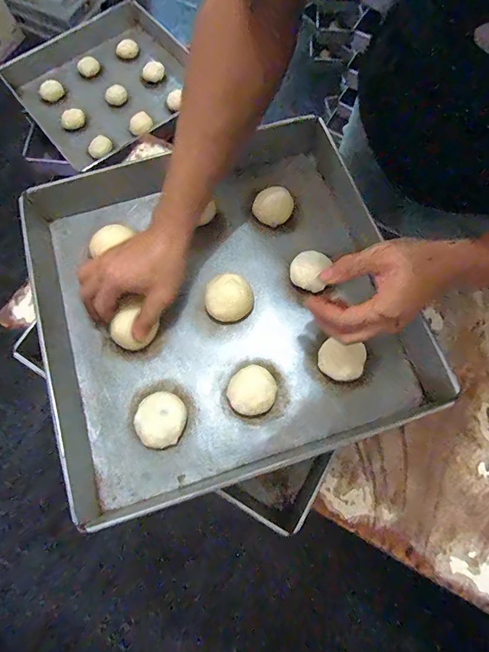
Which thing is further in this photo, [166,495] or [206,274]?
[206,274]

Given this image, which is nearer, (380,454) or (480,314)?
(380,454)

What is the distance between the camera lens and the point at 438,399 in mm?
437

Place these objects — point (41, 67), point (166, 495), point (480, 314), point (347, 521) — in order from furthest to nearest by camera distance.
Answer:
1. point (41, 67)
2. point (480, 314)
3. point (347, 521)
4. point (166, 495)

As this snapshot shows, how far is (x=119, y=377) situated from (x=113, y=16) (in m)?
1.066

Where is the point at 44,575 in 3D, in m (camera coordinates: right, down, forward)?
(-0.254, 0.317, 0.474)

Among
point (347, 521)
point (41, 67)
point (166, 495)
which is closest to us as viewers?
point (166, 495)

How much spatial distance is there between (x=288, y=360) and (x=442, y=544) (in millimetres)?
289

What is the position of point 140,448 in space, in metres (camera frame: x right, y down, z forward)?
(-0.123, 0.144, 0.438)

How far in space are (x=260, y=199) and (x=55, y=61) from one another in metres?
0.880

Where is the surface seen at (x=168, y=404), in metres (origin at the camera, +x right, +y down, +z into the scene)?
(-0.087, 0.090, 0.429)

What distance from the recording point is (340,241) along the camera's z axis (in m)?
0.532

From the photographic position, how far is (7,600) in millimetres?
445

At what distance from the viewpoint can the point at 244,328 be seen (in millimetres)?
485

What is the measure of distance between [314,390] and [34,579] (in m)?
0.423

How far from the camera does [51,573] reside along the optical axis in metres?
0.477

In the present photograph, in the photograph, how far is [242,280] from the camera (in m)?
0.470

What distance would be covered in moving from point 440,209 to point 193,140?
13.02 inches

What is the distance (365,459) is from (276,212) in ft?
1.144

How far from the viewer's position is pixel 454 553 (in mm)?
447

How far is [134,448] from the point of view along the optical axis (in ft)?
1.436

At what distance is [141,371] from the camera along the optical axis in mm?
462

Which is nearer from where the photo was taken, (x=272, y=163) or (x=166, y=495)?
(x=166, y=495)
